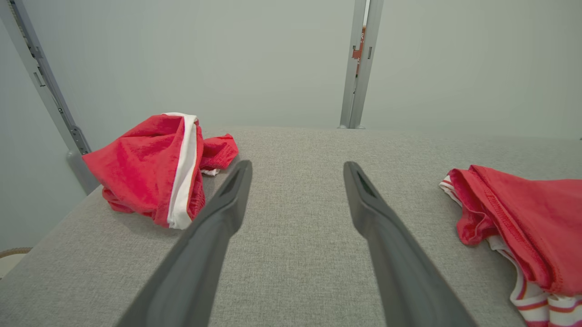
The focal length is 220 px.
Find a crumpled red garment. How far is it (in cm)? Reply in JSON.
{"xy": [136, 164], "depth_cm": 24.9}
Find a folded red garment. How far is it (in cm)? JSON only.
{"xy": [531, 213], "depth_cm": 20.6}
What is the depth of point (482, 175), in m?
0.242
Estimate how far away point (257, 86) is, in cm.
72.9
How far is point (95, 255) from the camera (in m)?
0.214
